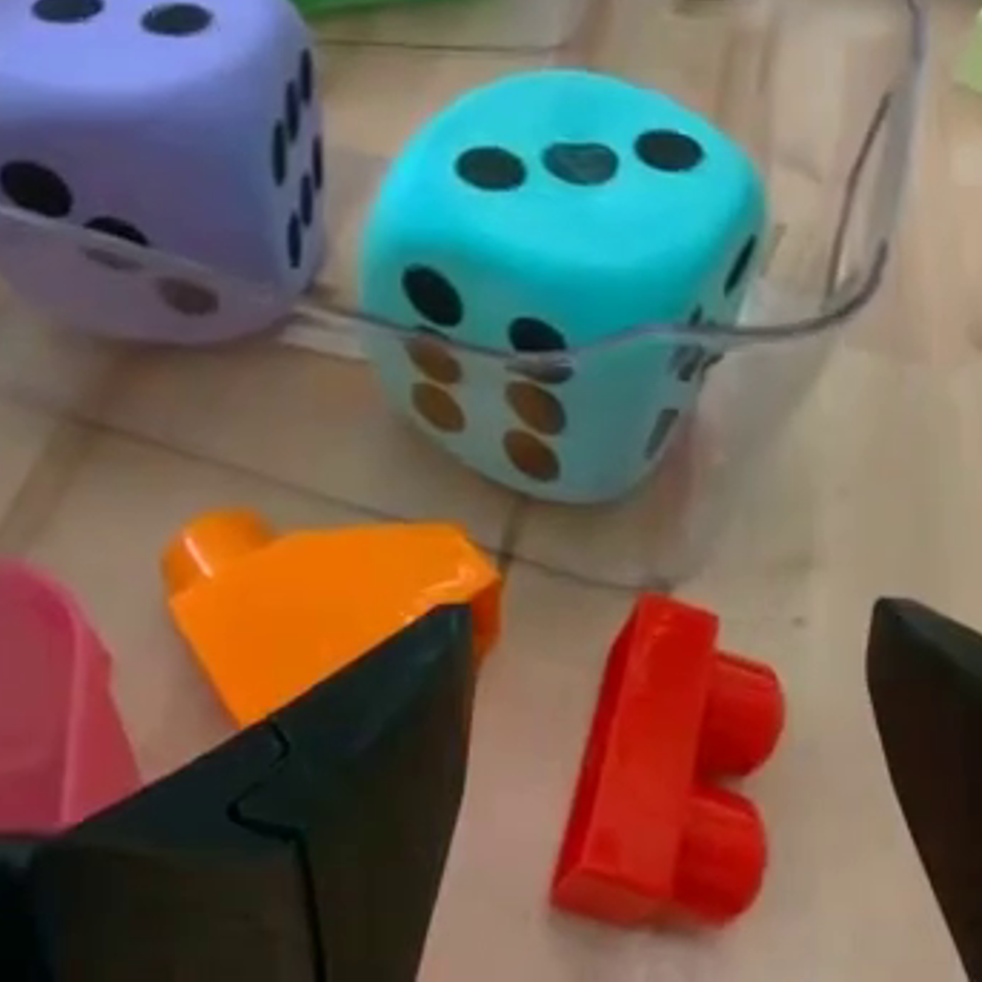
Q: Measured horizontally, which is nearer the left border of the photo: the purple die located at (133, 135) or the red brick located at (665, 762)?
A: The purple die
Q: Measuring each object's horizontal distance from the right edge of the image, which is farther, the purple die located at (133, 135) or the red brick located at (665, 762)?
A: The purple die
